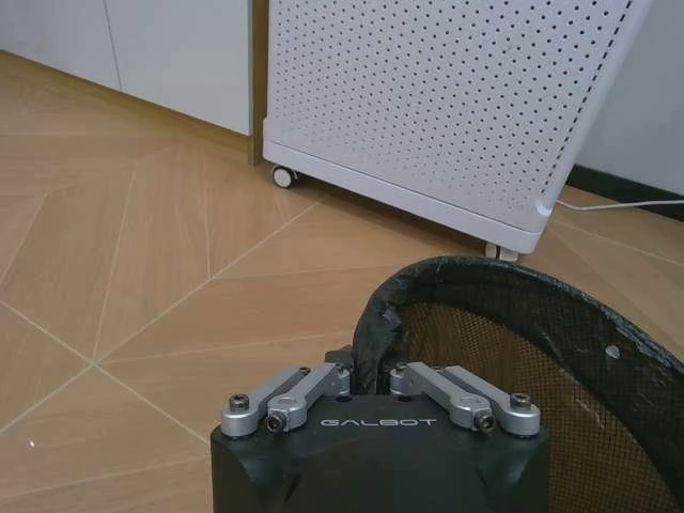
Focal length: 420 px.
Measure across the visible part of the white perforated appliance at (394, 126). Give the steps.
Physical span ~ 55.8 cm
Endpoints: (265, 126), (589, 126)
Span in pixels = 589 - 265 = 324 px
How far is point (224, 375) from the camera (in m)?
0.514
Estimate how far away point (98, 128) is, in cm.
102.5
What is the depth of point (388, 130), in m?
0.711
